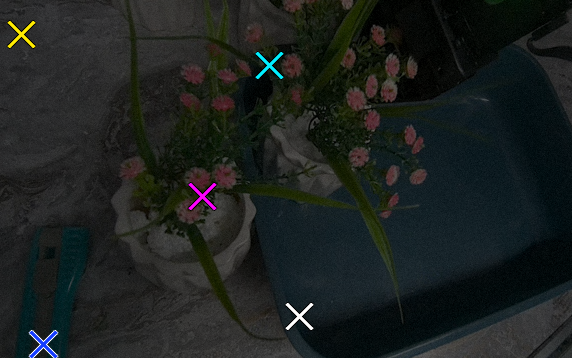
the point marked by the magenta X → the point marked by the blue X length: 6.9 in
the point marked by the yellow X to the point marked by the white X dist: 12.9 in
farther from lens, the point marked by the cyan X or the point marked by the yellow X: The point marked by the yellow X
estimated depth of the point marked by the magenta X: 6.5 in
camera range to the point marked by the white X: 11.0 in
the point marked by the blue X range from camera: 9.6 in
